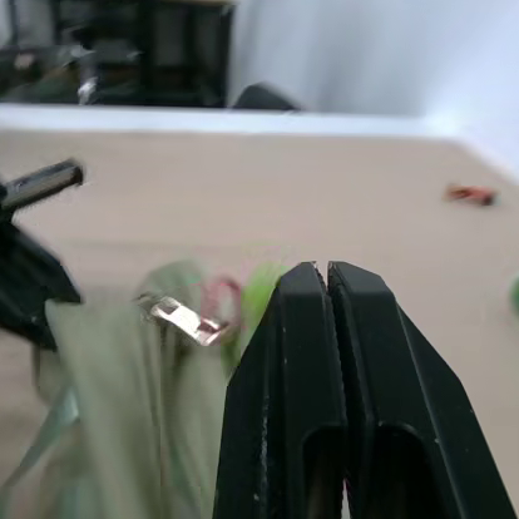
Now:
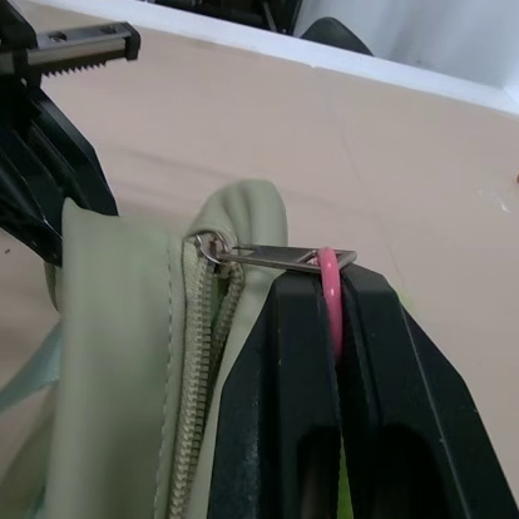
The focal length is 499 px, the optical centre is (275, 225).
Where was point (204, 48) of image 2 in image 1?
[149, 136]
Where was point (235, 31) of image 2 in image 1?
[173, 116]
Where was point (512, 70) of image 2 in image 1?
[424, 101]
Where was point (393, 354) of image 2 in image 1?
on the gripper
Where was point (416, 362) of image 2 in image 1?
on the gripper
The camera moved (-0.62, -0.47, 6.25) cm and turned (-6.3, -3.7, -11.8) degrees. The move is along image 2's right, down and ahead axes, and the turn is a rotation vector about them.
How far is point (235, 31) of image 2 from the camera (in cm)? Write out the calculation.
Same point in image 1: (173, 116)
Lens distortion: small
Corrected for the turn = (173, 116) rotated by (6.3, 3.7, 11.8) degrees = (234, 43)
Disparity in y = 43 - 31 = 12 px
Pixels from centre = 43 - 225 = -182 px
Depth = (focal length * move down - pixels from centre * move ahead) / disparity = (499 * (-0.47) - (-182) * 6.25) / 12 = (-234.53 - (-1137.5)) / 12 = 902.97 / 12 = 75.2 cm
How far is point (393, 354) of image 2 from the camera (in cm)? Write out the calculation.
Same point in image 1: it moves with the camera, so can't triangulate
Depth by eye ~ 6.9 cm
